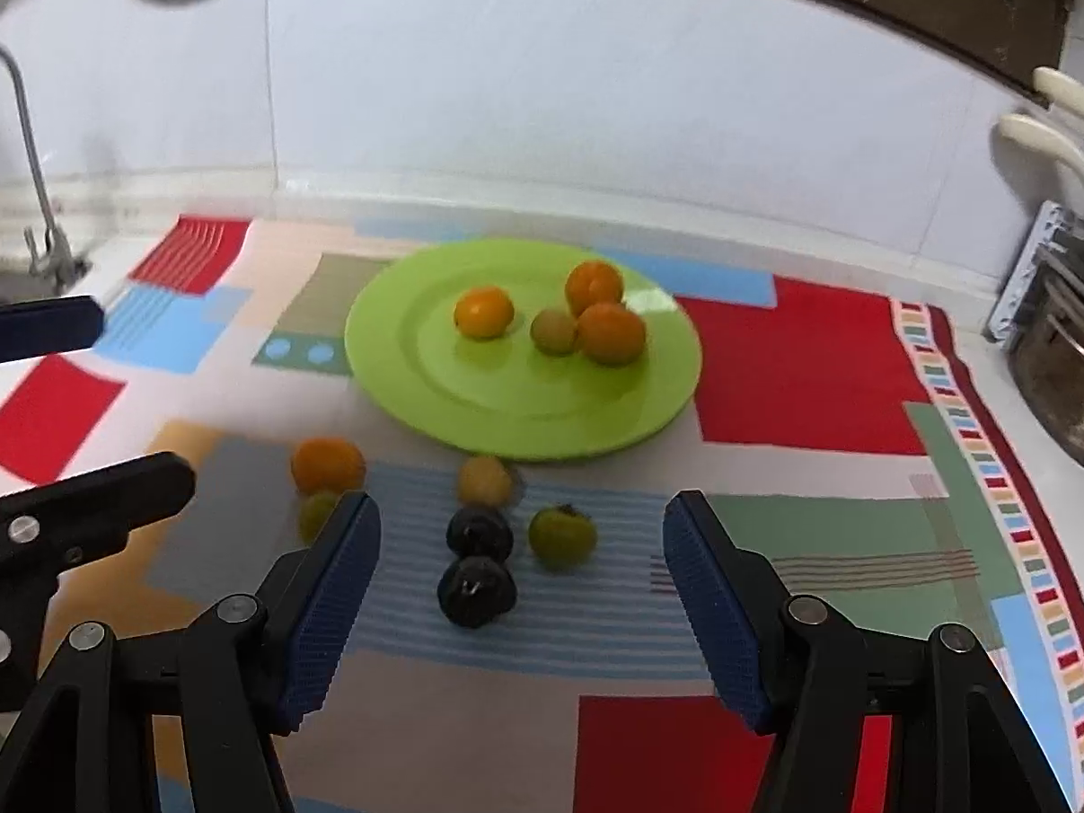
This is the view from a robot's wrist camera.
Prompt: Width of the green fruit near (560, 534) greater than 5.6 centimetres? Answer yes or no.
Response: no

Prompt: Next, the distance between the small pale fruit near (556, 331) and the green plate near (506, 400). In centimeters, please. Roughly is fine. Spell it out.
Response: six centimetres

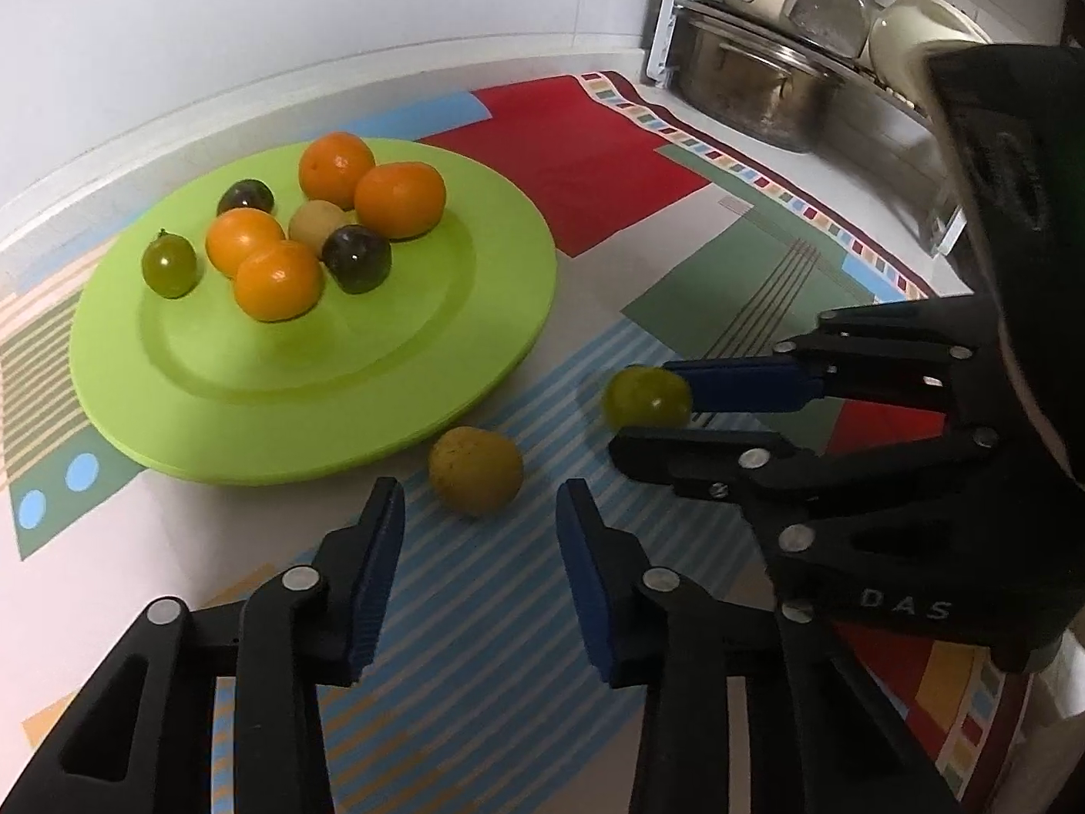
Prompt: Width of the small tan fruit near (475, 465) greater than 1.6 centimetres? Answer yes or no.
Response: yes

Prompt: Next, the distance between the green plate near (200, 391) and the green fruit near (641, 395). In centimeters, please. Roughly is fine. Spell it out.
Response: fifteen centimetres

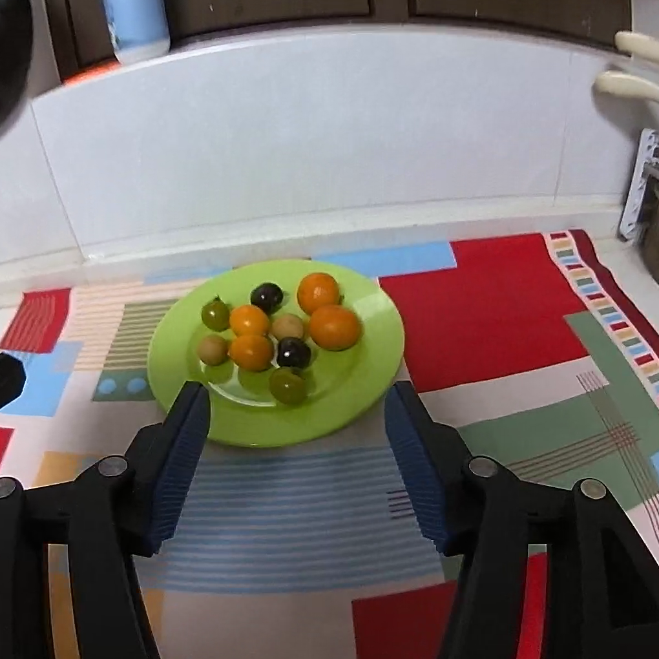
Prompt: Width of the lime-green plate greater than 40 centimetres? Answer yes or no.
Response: no

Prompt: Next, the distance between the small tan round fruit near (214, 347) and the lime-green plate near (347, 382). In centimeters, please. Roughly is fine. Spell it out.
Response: eleven centimetres

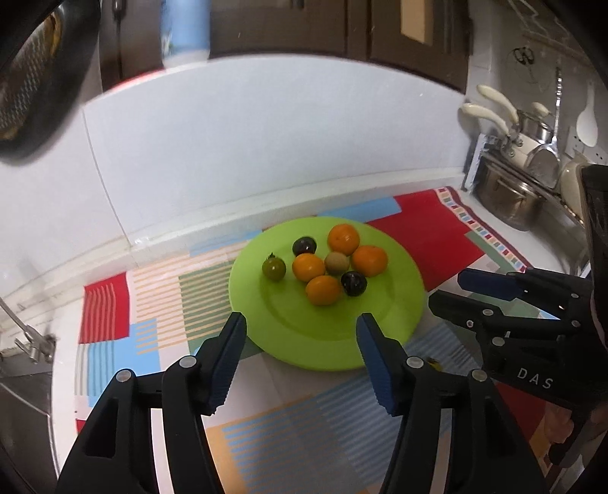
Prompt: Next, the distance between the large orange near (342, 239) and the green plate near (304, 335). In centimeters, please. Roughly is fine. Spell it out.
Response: twelve centimetres

